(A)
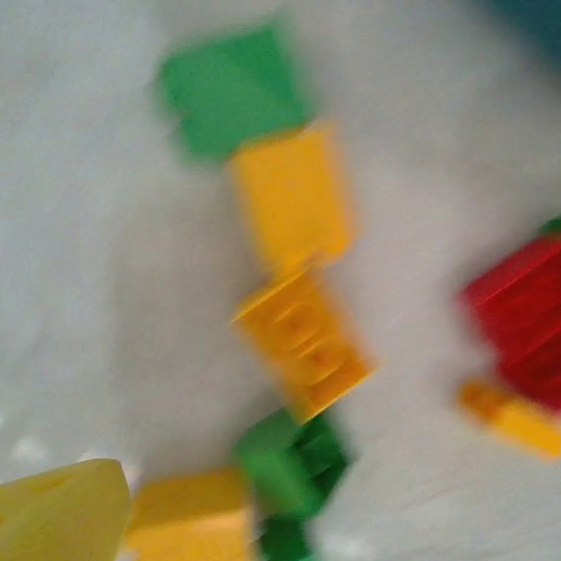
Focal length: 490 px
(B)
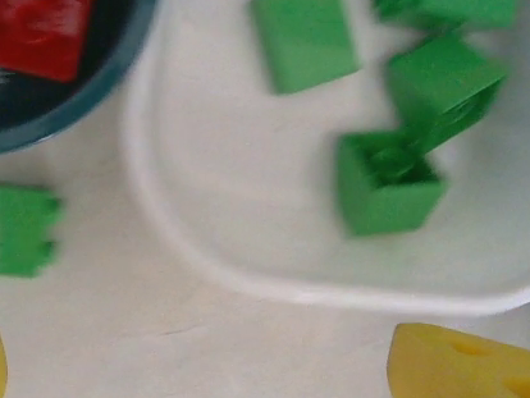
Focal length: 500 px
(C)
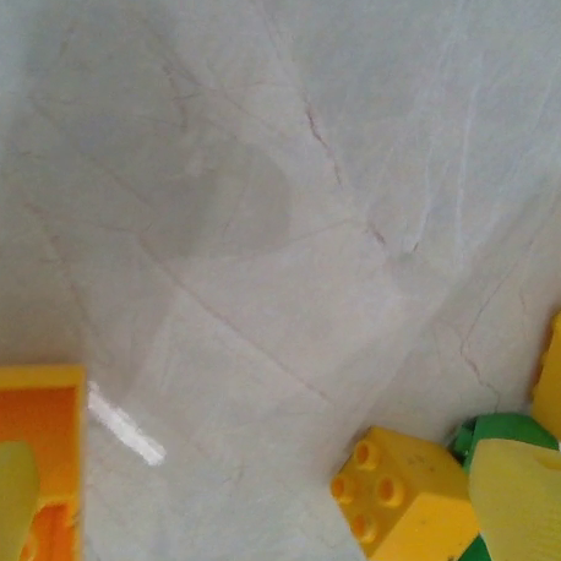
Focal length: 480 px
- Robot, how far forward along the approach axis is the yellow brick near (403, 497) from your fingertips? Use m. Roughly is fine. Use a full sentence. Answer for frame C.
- The fingertips would draw even with the yellow brick near (403, 497) after a forward move of 0.04 m.
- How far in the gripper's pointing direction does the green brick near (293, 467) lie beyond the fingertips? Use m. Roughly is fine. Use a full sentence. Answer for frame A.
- The axial distance from the jaws to the green brick near (293, 467) is 0.06 m.
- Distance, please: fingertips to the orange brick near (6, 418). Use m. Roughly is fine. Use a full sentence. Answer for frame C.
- The orange brick near (6, 418) lies roughly 0.06 m from the fingertips.
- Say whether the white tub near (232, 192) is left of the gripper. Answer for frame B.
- no
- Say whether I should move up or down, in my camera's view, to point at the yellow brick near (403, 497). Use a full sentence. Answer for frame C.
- To aim directly at the yellow brick near (403, 497), the end effector must shift, in its own camera frame, down.
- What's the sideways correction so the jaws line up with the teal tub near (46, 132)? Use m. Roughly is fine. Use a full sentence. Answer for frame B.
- Measured sideways from the fingers, the position of the teal tub near (46, 132) is 0.04 m left.
